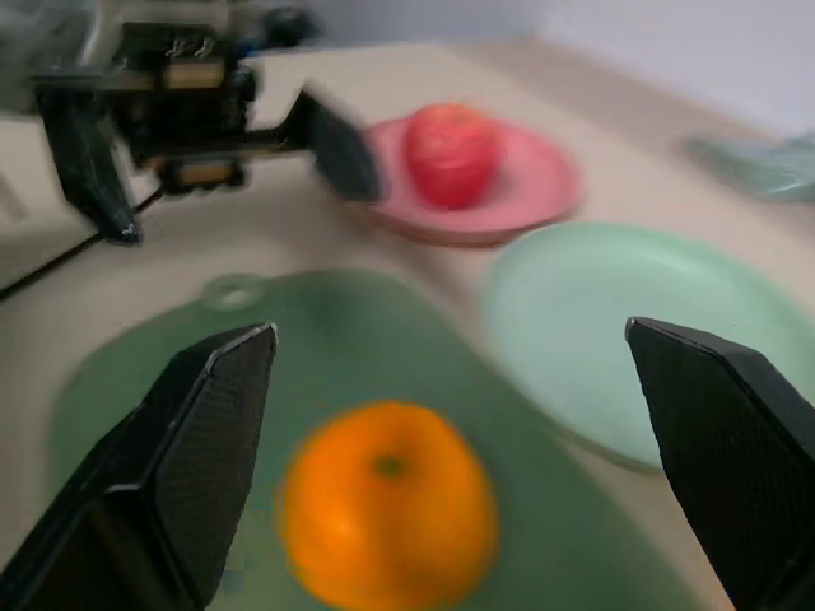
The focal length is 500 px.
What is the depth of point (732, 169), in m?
0.458
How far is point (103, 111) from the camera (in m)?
0.174
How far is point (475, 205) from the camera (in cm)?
39.0
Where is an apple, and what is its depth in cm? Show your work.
Position in the image: (451, 153)
Endpoints: (452, 103), (452, 209)
Size in pixels = 209 − 103 = 106 px
Actual size ≈ 7.9 cm
Distance = focal length × actual size / size in pixels = 500 × 7.9 / 106 = 37.3 cm
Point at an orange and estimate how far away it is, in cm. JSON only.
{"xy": [389, 504], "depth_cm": 16.0}
